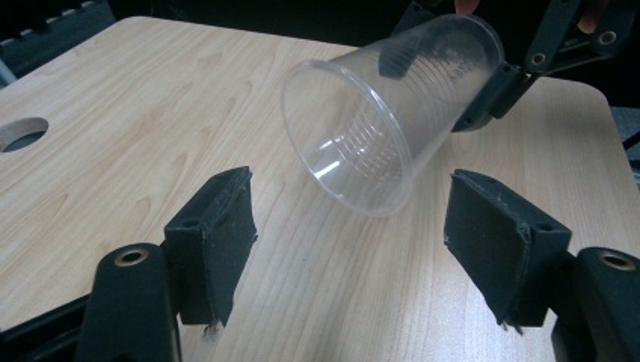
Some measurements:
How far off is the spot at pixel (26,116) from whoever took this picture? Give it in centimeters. 32 cm
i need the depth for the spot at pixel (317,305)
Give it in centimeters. 19 cm
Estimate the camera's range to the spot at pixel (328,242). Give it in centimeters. 22 cm
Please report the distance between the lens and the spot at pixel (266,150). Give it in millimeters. 281 mm
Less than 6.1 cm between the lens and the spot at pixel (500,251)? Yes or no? no
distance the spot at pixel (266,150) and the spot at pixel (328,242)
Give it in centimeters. 10 cm
